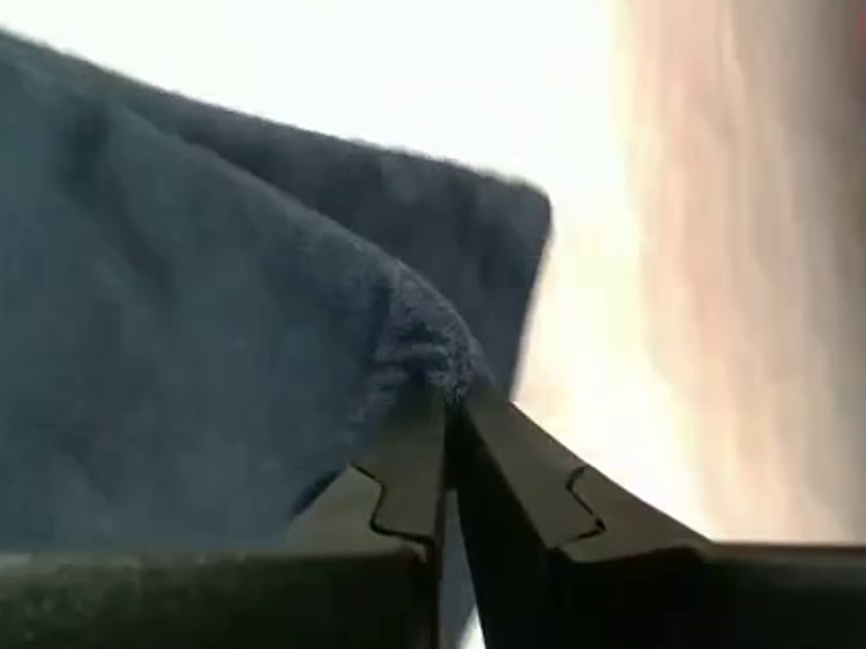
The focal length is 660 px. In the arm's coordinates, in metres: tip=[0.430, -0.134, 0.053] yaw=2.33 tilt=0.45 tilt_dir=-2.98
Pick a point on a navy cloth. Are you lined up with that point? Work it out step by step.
Navy cloth: pixel (102, 293)
Going straight down, the gripper lands at: (361, 374)
Gap right in the picture ~ -0.060 m
Gap up in the picture ~ 0.020 m
Picture right, in the arm's axes = (cos(yaw), sin(yaw)) = (cos(2.33), sin(2.33)) = (-0.688, 0.725)
Picture up, in the arm's axes = (-sin(yaw), cos(yaw)) = (-0.725, -0.688)
Move = gap right * picture right + gap up * picture up = -0.060 * (-0.688, 0.725) + 0.020 * (-0.725, -0.688) = (0.027, -0.057) m
Target = tip + move = (0.430, -0.134) + (0.027, -0.057) = (0.457, -0.191) m
Length of the move = sqrt(0.027**2 + (-0.057)**2) = 0.063 m
Lined up (within 0.02 m)? 0.063 >= 0.02, so no
